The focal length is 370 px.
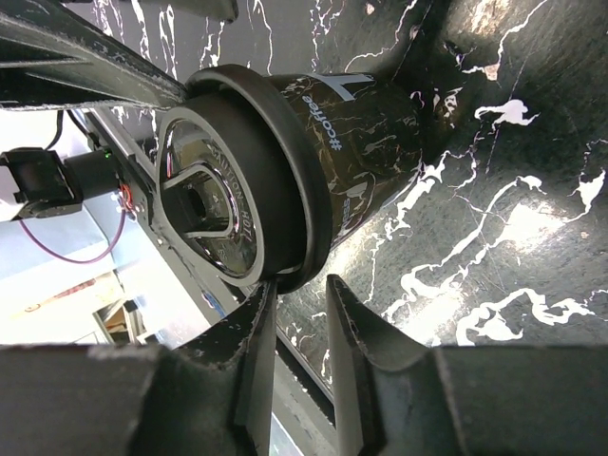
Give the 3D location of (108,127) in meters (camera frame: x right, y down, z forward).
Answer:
(-0.289, -0.152, 0.536)

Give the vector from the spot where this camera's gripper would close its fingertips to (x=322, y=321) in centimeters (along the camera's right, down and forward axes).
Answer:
(1.4, 5.6, 16.5)

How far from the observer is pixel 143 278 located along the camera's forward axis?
2.410 feet

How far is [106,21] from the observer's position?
40.0 centimetres

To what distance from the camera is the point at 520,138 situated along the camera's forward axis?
5.92 inches

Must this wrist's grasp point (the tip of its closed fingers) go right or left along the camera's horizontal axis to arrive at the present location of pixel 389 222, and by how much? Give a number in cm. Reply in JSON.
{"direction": "right", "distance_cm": 4.9}

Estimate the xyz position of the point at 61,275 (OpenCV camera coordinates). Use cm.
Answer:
(-55.2, 9.6, 82.4)

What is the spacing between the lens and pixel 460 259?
0.193 meters

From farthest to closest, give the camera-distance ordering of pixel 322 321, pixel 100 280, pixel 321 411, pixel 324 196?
1. pixel 100 280
2. pixel 321 411
3. pixel 322 321
4. pixel 324 196

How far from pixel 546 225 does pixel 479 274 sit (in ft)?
0.139

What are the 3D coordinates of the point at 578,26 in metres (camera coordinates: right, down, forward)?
(0.091, -0.070, 0.124)

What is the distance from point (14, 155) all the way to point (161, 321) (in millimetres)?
427

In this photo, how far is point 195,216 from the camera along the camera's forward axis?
0.159 m

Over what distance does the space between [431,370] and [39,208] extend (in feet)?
1.809

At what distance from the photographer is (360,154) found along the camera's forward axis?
0.136 metres

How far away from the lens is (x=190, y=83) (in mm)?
133

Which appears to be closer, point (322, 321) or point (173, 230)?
point (173, 230)

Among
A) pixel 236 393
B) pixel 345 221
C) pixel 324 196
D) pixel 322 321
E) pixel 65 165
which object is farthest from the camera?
pixel 65 165

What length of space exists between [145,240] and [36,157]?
197 millimetres

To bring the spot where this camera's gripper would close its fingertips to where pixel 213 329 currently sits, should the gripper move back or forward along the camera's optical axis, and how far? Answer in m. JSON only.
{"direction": "back", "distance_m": 0.059}

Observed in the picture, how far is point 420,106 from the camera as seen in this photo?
177 millimetres

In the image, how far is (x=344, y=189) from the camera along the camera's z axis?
5.11 inches

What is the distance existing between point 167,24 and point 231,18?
201 mm

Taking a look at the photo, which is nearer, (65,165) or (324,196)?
(324,196)

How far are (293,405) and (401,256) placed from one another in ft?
0.928

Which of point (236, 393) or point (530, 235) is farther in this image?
point (530, 235)

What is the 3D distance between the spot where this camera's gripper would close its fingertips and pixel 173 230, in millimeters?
61
